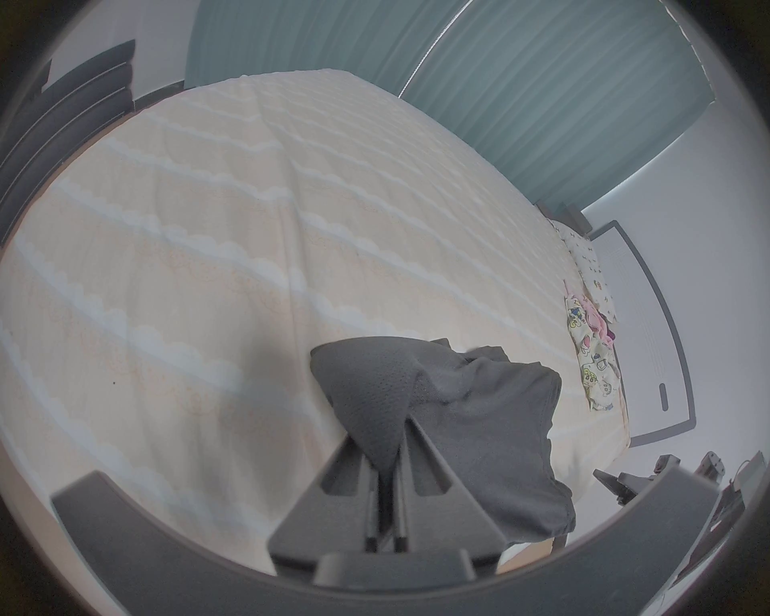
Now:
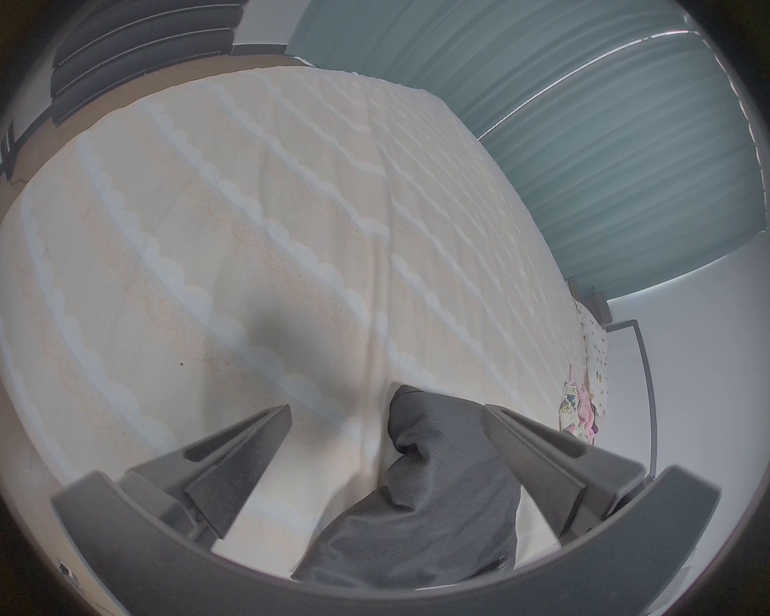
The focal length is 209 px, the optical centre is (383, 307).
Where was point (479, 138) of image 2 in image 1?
[399, 96]
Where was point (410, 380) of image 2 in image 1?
[358, 334]
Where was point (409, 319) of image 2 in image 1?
[339, 269]
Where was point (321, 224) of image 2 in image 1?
[218, 210]
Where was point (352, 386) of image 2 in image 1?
[284, 358]
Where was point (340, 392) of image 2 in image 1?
[270, 367]
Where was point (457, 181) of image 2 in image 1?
[375, 133]
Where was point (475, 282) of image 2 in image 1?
[418, 217]
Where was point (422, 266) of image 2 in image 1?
[343, 215]
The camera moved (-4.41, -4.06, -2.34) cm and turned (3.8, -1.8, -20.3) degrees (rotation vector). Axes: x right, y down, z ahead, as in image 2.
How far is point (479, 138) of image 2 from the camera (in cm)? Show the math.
Same point in image 1: (399, 96)
Lens distortion: too large to triangulate
Depth by eye ≈ 100.7 cm
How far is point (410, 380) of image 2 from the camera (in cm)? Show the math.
Same point in image 1: (358, 334)
Lens distortion: small
With the camera's turn undone = (358, 334) rotated by (-3.8, 1.8, 20.3) degrees = (354, 339)
Parallax in x = 354 − 410 = -56 px
Pixels from centre = 354 − 383 = -29 px
Depth = (focal length × move right − pixels from centre × move ahead) ÷ parallax = (209 × (-4.41) − (-29) × (-2.34)) ÷ (-56) = (-921.69 − 67.86) ÷ (-56) = -989.55 ÷ (-56) = 17.7 cm
